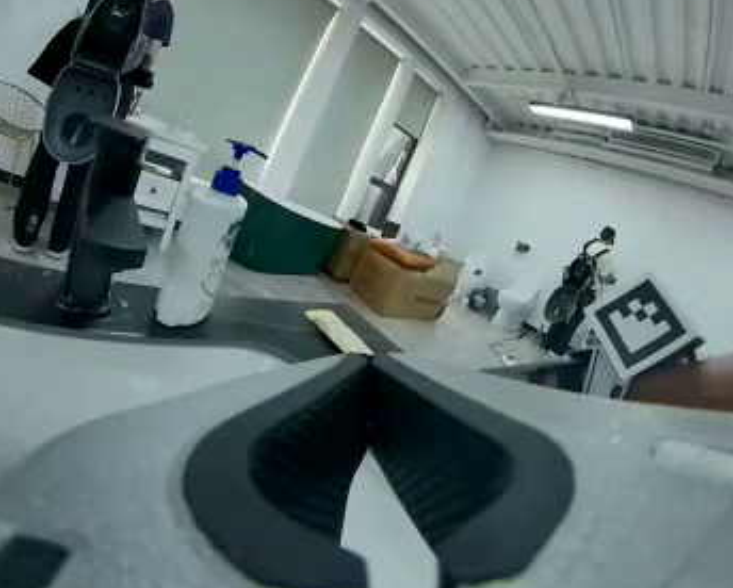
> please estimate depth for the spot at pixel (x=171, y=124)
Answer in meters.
2.059
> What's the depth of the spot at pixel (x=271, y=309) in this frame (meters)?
0.466
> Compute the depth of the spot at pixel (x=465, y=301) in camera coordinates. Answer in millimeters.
4510
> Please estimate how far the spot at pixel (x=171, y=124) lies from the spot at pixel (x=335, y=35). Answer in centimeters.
182.1
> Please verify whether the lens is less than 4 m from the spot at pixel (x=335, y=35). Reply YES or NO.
YES
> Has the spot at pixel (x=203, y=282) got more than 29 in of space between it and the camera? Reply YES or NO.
NO
